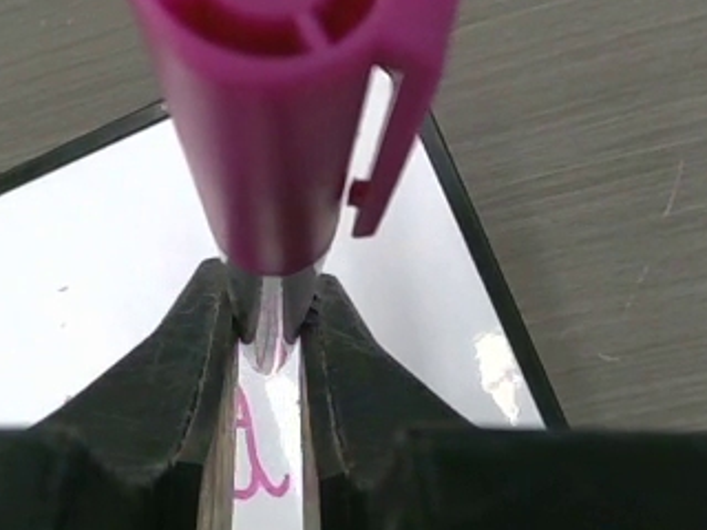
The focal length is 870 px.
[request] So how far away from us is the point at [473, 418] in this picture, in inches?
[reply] 9 in
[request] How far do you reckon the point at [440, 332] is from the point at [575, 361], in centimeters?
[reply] 15 cm
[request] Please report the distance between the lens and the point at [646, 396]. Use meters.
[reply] 0.35 m
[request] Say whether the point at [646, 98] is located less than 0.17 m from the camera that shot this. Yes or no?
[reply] No
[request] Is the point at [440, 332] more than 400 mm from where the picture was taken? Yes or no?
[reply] No
